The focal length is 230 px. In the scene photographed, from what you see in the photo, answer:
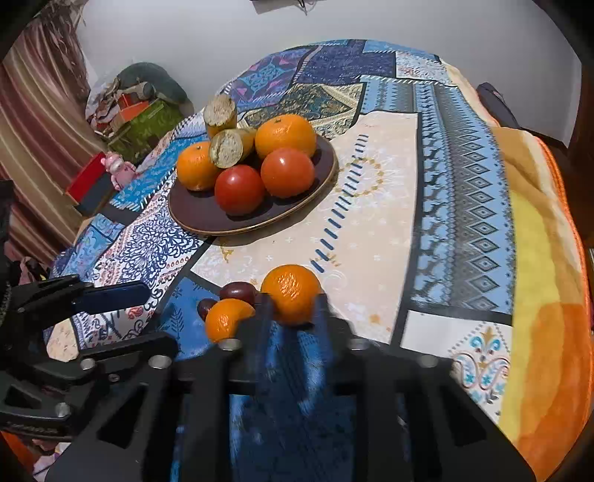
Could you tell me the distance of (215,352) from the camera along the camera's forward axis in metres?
0.073

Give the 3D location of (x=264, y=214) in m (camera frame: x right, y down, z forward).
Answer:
(-0.024, -0.029, 0.206)

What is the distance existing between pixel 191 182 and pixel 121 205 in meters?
0.233

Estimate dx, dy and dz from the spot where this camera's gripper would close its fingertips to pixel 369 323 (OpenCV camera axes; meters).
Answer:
(0.048, 0.011, 0.001)

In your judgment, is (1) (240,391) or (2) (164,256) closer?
(1) (240,391)

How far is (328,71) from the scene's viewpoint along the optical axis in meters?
0.374

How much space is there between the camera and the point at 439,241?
5.53 inches

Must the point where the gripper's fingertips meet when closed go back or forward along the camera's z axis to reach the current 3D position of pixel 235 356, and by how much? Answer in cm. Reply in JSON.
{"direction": "back", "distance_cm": 5.6}

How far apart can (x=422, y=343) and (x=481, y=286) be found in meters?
0.057

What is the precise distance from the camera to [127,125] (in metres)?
1.036

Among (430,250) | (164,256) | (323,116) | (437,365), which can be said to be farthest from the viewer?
(323,116)

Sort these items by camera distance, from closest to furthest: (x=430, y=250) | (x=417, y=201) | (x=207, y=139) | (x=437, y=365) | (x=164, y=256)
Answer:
(x=437, y=365), (x=430, y=250), (x=417, y=201), (x=164, y=256), (x=207, y=139)

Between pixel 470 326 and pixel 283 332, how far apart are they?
0.122m

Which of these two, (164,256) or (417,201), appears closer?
(417,201)

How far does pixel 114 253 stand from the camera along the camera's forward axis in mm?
237

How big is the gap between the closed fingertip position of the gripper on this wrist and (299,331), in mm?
20

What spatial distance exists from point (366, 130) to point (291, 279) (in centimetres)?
21.2

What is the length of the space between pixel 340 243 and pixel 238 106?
1.447 feet

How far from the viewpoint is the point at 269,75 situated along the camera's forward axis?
0.440m

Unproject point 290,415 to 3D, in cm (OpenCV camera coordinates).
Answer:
(0.0, 9.7, 10.6)

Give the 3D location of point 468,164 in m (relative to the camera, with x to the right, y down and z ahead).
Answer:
(0.156, -0.072, 0.147)

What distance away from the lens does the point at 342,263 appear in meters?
0.161

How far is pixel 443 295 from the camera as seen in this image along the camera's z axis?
0.399ft

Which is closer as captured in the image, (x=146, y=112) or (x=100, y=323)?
(x=100, y=323)

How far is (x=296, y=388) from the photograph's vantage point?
11.5cm

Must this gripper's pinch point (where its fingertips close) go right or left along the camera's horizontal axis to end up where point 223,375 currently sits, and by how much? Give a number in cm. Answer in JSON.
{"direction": "left", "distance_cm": 2.2}

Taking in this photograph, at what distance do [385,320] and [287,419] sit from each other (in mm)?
84
